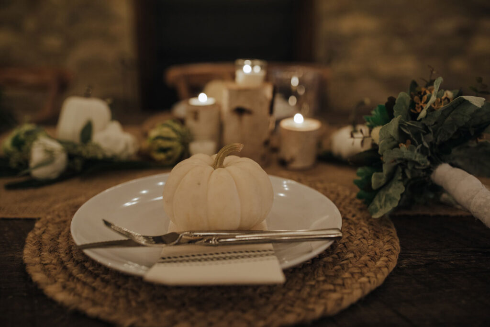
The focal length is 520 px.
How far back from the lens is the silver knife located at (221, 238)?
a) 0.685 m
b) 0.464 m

b)

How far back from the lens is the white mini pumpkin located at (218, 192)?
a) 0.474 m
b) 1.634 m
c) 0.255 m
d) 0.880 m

a)

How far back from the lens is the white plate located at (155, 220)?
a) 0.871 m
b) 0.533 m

b)

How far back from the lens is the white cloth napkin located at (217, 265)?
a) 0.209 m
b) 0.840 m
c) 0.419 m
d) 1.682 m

c)

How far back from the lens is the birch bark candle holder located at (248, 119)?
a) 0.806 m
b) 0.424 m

a)

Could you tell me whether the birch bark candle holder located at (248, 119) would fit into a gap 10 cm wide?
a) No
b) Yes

b)

